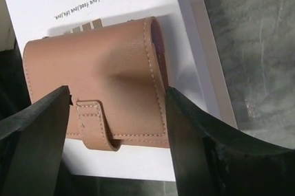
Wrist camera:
the flat tan leather wallet seen at (x=100, y=71) sideways distance from gripper	1cm left.
